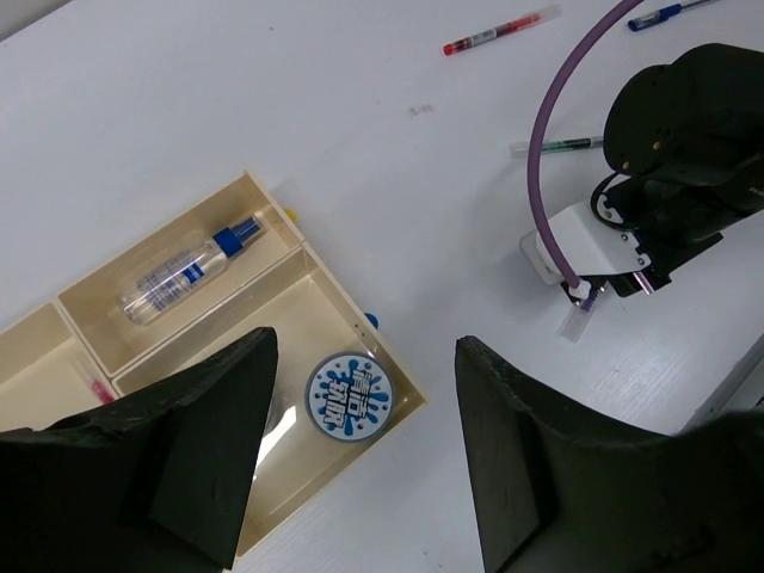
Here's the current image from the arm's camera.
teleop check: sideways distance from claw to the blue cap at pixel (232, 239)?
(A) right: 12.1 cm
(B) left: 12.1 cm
B

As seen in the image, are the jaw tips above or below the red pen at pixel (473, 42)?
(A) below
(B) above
A

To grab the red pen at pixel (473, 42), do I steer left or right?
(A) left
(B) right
B

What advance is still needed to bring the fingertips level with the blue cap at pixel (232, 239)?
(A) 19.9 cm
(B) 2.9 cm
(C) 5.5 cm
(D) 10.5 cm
A

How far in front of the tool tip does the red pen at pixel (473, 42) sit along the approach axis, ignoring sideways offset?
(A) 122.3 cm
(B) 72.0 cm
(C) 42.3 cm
C

